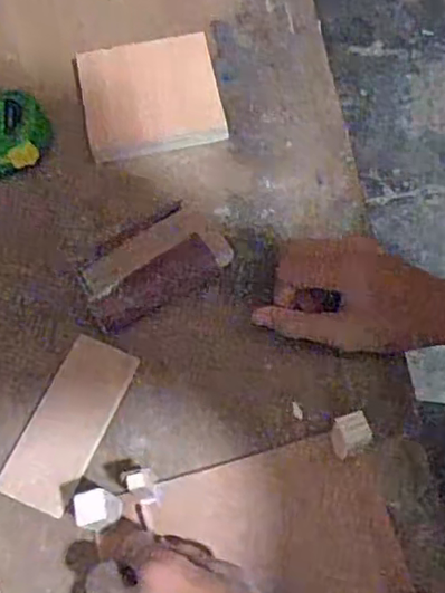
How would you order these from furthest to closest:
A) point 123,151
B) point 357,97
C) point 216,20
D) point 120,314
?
point 357,97 > point 216,20 > point 123,151 > point 120,314

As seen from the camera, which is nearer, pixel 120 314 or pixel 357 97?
pixel 120 314

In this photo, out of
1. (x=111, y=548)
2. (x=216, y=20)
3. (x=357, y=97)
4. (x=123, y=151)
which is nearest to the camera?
(x=111, y=548)

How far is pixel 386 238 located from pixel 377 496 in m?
1.15

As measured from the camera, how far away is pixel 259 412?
480 millimetres

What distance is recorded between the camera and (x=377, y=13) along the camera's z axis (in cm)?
185.1

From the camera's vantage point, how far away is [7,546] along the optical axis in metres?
0.46

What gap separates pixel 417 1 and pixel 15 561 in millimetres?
1948

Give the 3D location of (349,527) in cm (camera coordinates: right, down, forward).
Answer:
(8.4, 15.2, 45.1)

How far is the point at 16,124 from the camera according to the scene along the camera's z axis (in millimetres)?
563

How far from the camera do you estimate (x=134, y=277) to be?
51.4 centimetres

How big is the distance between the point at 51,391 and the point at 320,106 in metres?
0.33

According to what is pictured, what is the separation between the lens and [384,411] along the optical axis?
469mm

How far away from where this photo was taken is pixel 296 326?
483 mm

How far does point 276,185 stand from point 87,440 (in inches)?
9.89

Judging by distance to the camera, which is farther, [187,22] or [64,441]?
[187,22]

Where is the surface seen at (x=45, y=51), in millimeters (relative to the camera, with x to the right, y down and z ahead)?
(-174, -241, 656)

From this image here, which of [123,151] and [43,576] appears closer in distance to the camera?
[43,576]

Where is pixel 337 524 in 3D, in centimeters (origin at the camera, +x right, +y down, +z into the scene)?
(7.6, 15.0, 45.2)

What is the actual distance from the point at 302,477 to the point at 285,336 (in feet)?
0.32

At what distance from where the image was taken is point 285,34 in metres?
0.64

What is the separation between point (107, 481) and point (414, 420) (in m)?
0.21

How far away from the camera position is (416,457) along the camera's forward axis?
45.9 centimetres
